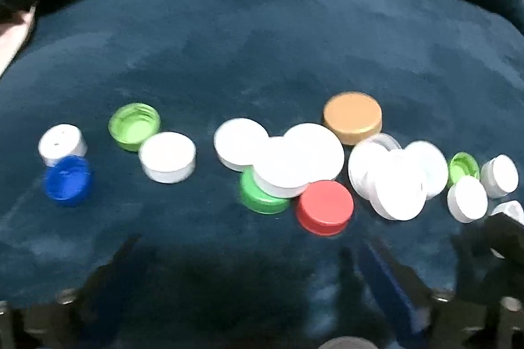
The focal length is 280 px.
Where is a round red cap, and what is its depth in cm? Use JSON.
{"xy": [325, 207], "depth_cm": 13.7}
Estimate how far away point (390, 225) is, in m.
0.143
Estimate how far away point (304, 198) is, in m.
0.138
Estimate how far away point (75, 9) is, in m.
0.277
